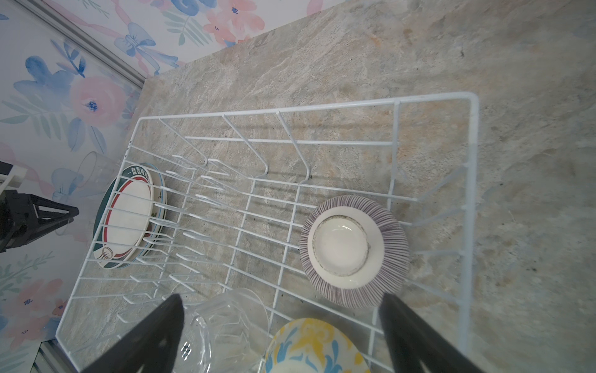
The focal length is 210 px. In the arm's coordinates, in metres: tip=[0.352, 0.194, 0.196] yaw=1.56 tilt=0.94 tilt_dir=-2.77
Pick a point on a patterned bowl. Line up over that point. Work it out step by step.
Patterned bowl: pixel (309, 346)
Spot straight below the gripper: (337, 290)
Error right in the picture ≈ -0.034 m
Error up in the picture ≈ -0.046 m
Picture right, in the arm's axes = (cos(yaw), sin(yaw)) = (cos(1.56), sin(1.56)) = (0.011, 1.000)
Picture up, in the arm's axes = (-sin(yaw), cos(yaw)) = (-1.000, 0.011)
Move = error right × picture right + error up × picture up = -0.034 × (0.011, 1.000) + (-0.046) × (-1.000, 0.011) = (0.046, -0.035) m
Goal = tip + move = (0.352, 0.194) + (0.046, -0.035) = (0.398, 0.159) m
Distance to move = √(0.046² + (-0.035)²) = 0.058 m
Already lined up (within 0.02 m)? 0.058 ≥ 0.02, so no
